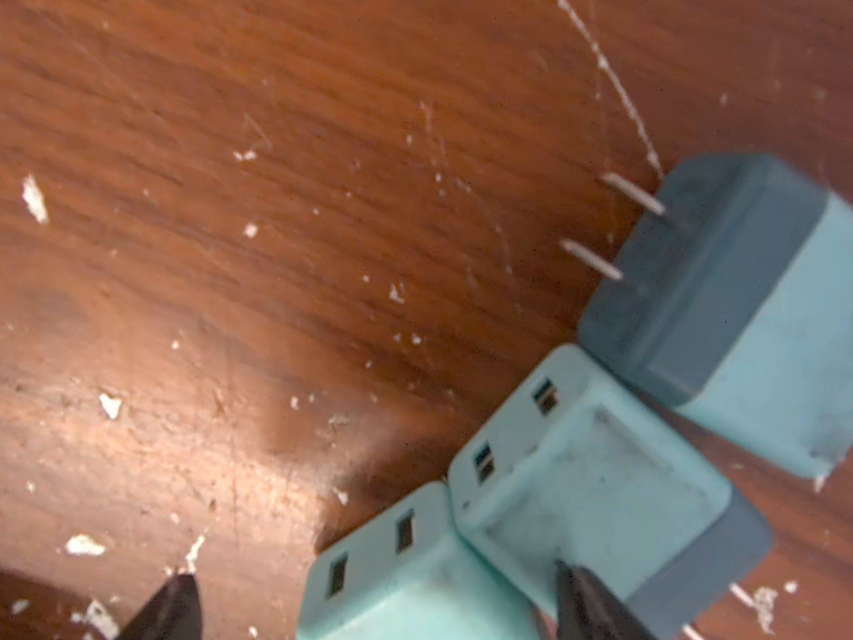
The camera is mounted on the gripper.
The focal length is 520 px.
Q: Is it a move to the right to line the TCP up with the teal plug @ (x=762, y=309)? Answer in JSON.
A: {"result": true}
